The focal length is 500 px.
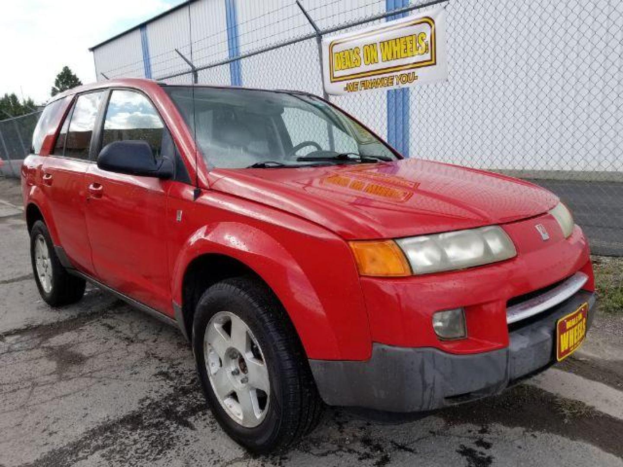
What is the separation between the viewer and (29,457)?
2.15 m

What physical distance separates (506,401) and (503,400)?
0.01 meters

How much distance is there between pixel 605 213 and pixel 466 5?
5.97 meters

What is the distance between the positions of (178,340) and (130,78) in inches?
67.0

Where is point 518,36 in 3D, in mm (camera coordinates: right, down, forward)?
(4385, -4175, 10508)

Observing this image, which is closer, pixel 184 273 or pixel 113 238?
pixel 184 273

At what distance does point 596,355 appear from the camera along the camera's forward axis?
9.58 ft

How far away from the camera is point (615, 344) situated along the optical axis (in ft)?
9.89

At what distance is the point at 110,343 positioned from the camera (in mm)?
3350

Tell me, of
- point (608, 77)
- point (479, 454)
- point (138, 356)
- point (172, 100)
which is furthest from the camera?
point (608, 77)

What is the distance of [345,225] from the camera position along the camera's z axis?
169 cm

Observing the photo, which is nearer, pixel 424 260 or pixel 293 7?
pixel 424 260

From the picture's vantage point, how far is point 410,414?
1710 millimetres

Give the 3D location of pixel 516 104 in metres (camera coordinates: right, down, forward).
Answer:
(4.46, -2.80, 10.82)

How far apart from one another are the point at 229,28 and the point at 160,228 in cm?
1496

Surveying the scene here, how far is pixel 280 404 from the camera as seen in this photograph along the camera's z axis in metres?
1.85

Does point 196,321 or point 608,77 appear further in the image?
point 608,77

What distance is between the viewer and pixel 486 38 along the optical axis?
10.8 m

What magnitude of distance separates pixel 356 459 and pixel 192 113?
5.96 feet

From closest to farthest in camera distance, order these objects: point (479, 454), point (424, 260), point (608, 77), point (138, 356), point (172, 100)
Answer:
point (424, 260) → point (479, 454) → point (172, 100) → point (138, 356) → point (608, 77)

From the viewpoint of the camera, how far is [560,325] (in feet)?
6.07

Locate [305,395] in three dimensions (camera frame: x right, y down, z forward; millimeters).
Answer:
(-23, 603, 1850)

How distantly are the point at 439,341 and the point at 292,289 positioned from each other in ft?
1.73
